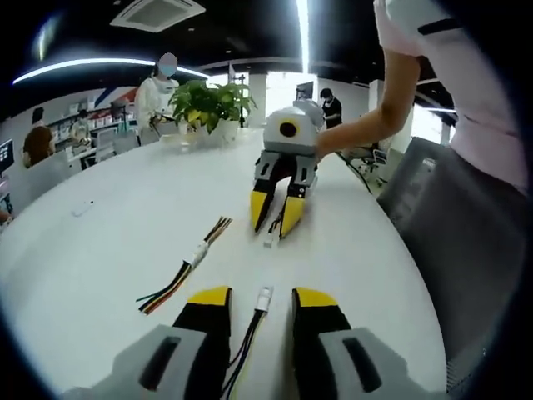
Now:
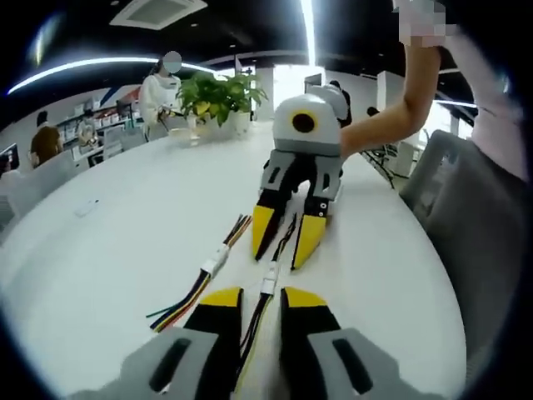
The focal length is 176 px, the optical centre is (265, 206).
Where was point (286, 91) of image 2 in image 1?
[278, 98]
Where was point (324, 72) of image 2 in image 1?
[316, 80]
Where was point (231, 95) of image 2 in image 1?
[221, 103]
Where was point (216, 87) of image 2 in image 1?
[207, 95]
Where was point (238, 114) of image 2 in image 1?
[227, 122]
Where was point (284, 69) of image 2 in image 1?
[277, 76]
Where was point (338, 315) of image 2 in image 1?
hidden
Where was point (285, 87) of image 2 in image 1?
[277, 95]
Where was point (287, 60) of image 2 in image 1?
[281, 67]
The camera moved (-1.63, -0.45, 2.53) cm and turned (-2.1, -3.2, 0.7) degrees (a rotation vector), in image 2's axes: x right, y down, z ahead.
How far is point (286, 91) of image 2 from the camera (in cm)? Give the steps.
In image 1: (278, 98)
Lens distortion: too large to triangulate
Depth ~ 450.4 cm
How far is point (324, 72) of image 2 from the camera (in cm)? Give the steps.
In image 1: (316, 80)
Lens distortion: too large to triangulate
Depth ~ 395.3 cm
